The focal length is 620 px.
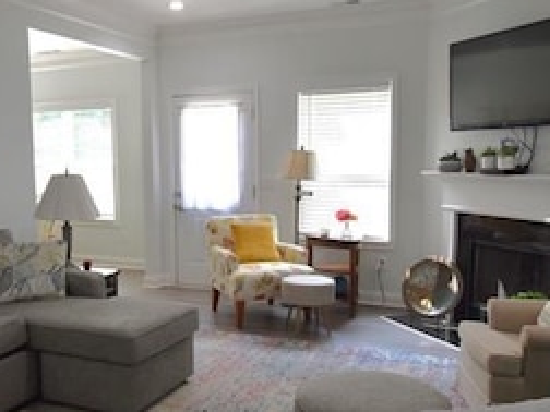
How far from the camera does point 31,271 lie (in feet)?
12.4

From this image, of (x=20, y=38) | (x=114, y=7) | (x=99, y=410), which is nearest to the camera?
(x=99, y=410)

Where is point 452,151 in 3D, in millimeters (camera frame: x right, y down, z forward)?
(1424, -433, 5233)

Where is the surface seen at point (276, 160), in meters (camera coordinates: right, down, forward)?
(-0.01, -0.43, 6.05)

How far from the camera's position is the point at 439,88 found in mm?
5414

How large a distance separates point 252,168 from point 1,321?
10.9 ft

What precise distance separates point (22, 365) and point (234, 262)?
7.03 ft

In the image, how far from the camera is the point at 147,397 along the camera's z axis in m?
3.26

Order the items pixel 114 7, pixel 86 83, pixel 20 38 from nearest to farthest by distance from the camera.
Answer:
pixel 20 38
pixel 114 7
pixel 86 83

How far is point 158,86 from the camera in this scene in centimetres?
628

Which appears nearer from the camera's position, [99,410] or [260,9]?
[99,410]

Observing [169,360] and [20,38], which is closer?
[169,360]

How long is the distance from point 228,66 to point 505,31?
2.57m

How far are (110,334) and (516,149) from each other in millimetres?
3116

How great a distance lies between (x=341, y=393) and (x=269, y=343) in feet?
6.96

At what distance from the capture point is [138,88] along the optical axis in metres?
7.05

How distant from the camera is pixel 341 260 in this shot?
5.84 metres

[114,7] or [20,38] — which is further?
[114,7]

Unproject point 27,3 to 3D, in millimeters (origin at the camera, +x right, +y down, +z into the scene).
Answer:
(-1844, -1495, 4490)

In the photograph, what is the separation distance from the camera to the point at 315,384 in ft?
8.39

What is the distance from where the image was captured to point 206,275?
250 inches

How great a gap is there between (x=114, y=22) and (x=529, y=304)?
161 inches

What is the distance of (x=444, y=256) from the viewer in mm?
5322
